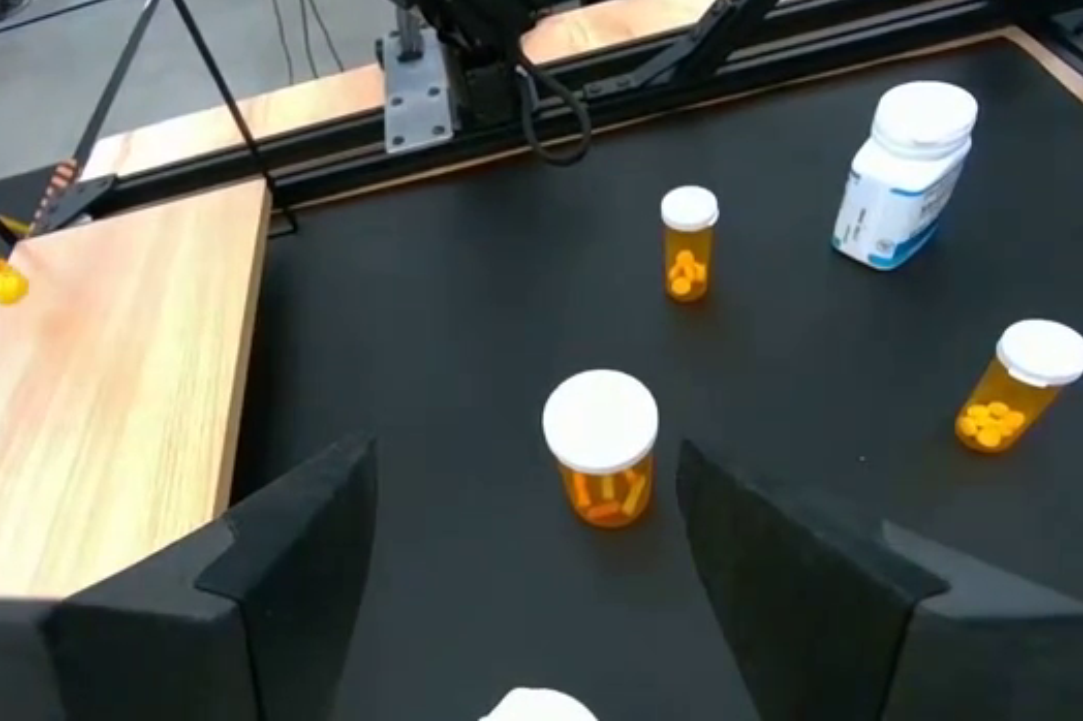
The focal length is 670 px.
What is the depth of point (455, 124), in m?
0.481
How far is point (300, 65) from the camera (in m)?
2.456
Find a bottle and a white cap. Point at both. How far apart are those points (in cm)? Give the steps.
Bottle: at (910, 155), depth ≈ 30.7 cm
White cap: at (598, 414), depth ≈ 26.5 cm
Difference across the image ≈ 19.2 cm
Depth difference = 30.7 - 26.5 = 4.2 cm
Distance = sqrt(difference across the image^2 + depth difference^2) = sqrt(19.2^2 + 4.2^2) = 19.7 cm
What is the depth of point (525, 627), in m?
0.287
